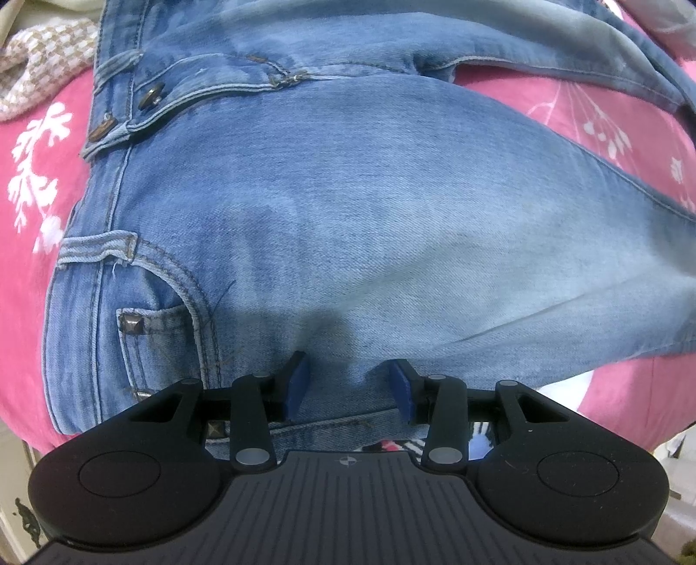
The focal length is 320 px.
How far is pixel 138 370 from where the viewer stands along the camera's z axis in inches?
5.06

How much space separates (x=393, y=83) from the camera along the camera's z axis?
0.15 metres

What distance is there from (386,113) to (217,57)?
104 millimetres

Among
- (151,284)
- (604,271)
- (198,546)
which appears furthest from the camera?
(604,271)

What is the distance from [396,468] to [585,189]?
0.20m

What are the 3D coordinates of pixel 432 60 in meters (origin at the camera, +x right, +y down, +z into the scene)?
(0.048, -0.131, 0.152)

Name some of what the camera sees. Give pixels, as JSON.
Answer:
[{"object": "beige knitted cloth", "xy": [39, 65]}, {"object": "pink flowered blanket", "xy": [26, 226]}]

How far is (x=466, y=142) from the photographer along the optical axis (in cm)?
14.9

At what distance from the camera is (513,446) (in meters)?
0.06

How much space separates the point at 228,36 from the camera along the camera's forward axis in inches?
5.65

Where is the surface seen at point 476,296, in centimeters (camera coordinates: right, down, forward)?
(5.9, 0.5, 14.4)

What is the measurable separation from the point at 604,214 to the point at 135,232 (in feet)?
0.88

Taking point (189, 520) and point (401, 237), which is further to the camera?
point (401, 237)

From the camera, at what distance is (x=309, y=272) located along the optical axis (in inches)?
5.31

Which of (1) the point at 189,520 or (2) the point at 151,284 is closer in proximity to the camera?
(1) the point at 189,520

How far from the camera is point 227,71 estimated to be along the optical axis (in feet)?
0.44

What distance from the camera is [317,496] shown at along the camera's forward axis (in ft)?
0.17

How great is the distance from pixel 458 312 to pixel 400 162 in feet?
0.25
